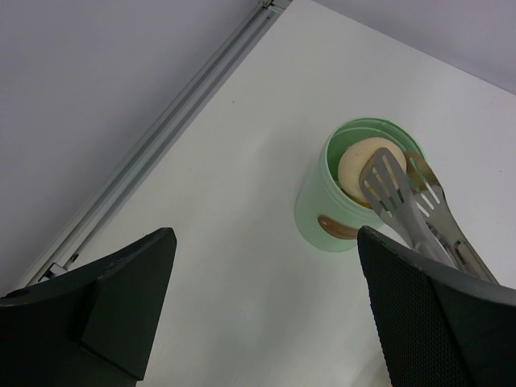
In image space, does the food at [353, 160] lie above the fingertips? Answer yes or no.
Yes.
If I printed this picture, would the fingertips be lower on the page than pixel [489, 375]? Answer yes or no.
No.
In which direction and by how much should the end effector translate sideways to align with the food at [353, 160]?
Right by 3.0 inches.
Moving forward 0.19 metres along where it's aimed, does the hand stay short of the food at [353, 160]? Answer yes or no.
No.
